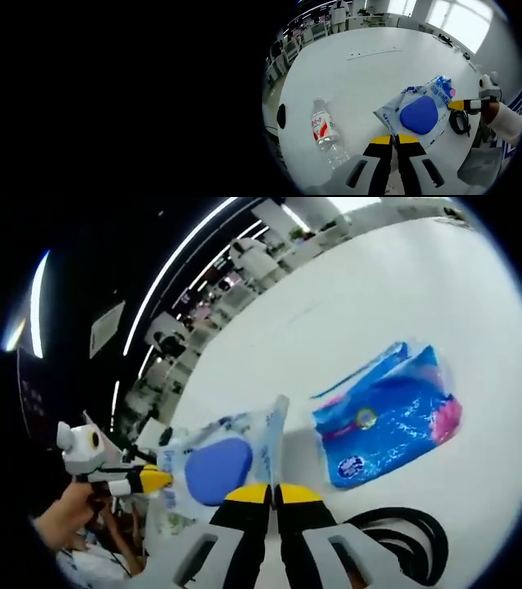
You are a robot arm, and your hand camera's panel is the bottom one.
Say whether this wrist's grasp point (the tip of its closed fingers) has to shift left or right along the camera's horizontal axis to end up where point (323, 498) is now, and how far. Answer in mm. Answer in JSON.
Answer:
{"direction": "right", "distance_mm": 36}

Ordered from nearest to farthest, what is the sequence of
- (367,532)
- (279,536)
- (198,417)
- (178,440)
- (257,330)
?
(367,532)
(279,536)
(178,440)
(198,417)
(257,330)

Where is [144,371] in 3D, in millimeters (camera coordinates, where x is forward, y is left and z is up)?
(3946, 3622, 870)

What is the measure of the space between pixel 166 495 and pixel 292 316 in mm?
442

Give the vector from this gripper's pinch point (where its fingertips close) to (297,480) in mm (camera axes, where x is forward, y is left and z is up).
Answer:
(32, -17, -24)

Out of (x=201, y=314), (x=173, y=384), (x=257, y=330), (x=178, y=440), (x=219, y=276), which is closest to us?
(x=178, y=440)

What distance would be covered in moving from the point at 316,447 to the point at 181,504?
0.622 feet

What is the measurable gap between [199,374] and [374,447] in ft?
2.443

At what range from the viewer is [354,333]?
0.689 ft

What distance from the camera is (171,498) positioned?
18.7 centimetres

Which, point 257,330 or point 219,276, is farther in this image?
point 219,276

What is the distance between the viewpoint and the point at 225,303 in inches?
91.73

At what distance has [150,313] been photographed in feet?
11.573

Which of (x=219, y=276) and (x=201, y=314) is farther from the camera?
(x=201, y=314)

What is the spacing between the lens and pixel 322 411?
140mm

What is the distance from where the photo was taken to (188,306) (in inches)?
109.83

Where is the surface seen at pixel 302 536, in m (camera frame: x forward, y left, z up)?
(0.054, -0.013, -0.055)

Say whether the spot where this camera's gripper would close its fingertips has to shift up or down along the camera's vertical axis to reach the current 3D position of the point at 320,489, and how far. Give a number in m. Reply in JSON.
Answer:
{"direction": "down", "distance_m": 0.025}

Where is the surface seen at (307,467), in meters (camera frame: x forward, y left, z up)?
(0.162, -0.037, -0.066)

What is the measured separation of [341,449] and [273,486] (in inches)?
2.69

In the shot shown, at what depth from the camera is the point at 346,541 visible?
0.046m

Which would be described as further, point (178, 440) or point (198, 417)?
point (198, 417)

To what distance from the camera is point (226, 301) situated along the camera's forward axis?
2.308 m

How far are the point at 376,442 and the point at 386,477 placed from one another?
0.031m

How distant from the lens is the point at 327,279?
14.91 inches

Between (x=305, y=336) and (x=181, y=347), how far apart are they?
3.286 m

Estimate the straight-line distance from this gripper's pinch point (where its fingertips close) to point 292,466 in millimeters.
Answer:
50
